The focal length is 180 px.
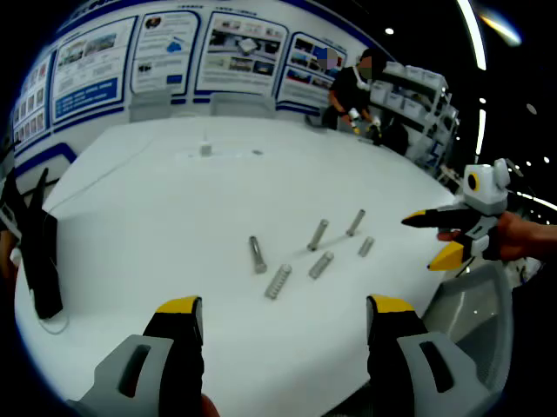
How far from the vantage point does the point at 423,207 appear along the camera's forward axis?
58.8cm

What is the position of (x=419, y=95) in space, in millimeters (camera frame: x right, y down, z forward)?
(2658, -2270, 2255)

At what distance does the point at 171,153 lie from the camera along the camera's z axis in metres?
0.453

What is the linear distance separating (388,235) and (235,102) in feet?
3.461

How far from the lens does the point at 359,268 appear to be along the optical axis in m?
0.279

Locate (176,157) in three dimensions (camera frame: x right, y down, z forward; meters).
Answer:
(-0.290, -0.152, 0.435)

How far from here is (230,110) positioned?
961 mm

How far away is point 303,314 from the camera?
0.203 m

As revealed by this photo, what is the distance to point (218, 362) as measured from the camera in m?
0.134

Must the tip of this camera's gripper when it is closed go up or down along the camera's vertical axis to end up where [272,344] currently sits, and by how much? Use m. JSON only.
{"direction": "down", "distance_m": 0.087}

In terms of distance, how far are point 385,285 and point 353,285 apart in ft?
0.219

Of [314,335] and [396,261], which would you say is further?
[396,261]

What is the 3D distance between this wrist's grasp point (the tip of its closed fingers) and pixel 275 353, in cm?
10.3

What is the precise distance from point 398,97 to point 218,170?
2.738m

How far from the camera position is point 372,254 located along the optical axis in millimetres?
313

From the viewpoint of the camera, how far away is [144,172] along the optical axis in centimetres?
35.2

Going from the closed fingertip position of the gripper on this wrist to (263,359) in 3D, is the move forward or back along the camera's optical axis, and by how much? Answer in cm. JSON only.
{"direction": "forward", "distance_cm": 3.3}

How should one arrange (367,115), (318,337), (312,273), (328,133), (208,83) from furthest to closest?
(208,83)
(367,115)
(328,133)
(312,273)
(318,337)

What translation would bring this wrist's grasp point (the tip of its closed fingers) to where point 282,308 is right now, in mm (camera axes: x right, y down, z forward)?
(-2, 59, 88)

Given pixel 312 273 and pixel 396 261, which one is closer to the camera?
pixel 312 273

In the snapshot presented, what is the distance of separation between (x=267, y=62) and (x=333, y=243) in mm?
2290

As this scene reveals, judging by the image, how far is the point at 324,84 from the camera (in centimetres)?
215.1

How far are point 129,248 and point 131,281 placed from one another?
0.059 m

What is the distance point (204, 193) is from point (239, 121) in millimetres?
719

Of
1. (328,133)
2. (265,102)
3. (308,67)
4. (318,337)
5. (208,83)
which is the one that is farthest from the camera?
(308,67)

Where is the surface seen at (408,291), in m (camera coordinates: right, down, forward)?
(0.230, 0.143, 0.253)
